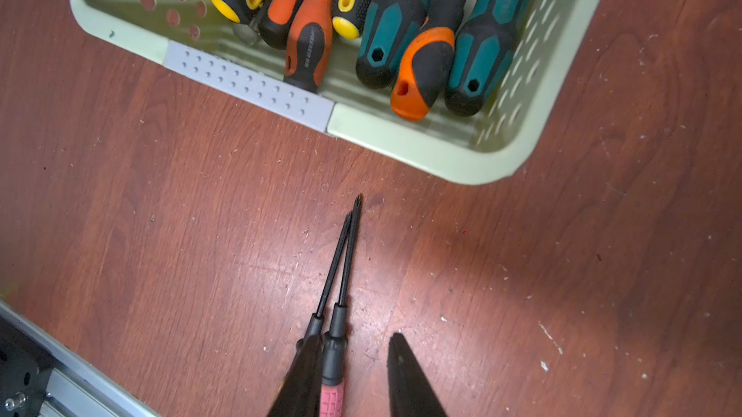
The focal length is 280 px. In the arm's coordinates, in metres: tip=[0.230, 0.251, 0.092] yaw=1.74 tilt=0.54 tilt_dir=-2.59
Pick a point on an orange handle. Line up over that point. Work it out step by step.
Orange handle: at (308, 40)
Spot straight below the gripper: (392, 284)
Error right in the image ≈ -0.048 m
Error up in the image ≈ 0.137 m
Image right, in the arm's axes = (cos(yaw), sin(yaw)) = (cos(1.74), sin(1.74)) = (-0.168, 0.986)
Image up, in the arm's axes = (-sin(yaw), cos(yaw)) = (-0.986, -0.168)
Move = error right * image right + error up * image up = -0.048 * (-0.168, 0.986) + 0.137 * (-0.986, -0.168) = (-0.127, -0.070) m
Target = tip + move = (0.230, 0.251) + (-0.127, -0.070) = (0.103, 0.181) m
Distance to move = sqrt((-0.127)^2 + (-0.070)^2) = 0.145 m
Lined up before the move (within 0.02 m)? 0.145 >= 0.02, so no
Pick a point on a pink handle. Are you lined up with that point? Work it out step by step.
Pink handle: at (330, 392)
Spot straight below the gripper: (392, 284)
Error right in the image ≈ -0.034 m
Error up in the image ≈ -0.056 m
Image right, in the arm's axes = (cos(yaw), sin(yaw)) = (cos(1.74), sin(1.74)) = (-0.168, 0.986)
Image up, in the arm's axes = (-sin(yaw), cos(yaw)) = (-0.986, -0.168)
Move = error right * image right + error up * image up = -0.034 * (-0.168, 0.986) + (-0.056) * (-0.986, -0.168) = (0.061, -0.024) m
Target = tip + move = (0.230, 0.251) + (0.061, -0.024) = (0.291, 0.227) m
Distance to move = sqrt(0.061^2 + (-0.024)^2) = 0.066 m
Lined up (within 0.02 m)? 0.066 >= 0.02, so no
